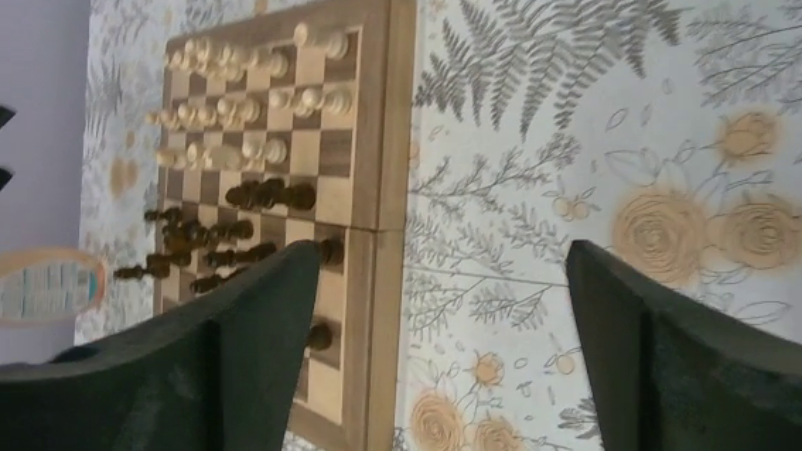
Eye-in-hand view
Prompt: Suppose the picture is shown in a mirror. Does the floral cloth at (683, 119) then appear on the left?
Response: yes

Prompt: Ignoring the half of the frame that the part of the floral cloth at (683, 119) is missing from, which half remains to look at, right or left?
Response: right

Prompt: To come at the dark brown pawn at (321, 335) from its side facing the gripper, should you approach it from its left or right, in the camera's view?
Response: right

